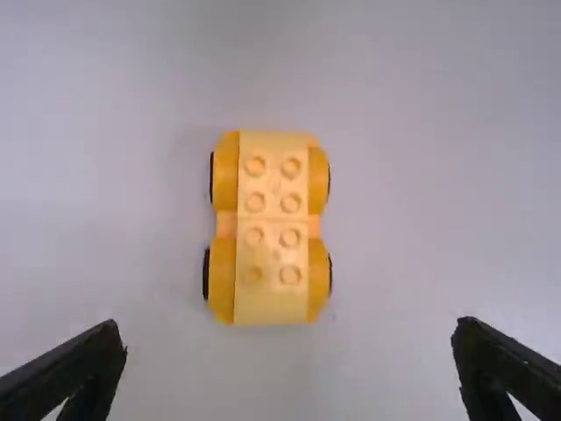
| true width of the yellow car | 5.1 cm |
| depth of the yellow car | 15.2 cm |
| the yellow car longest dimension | 9.0 cm |
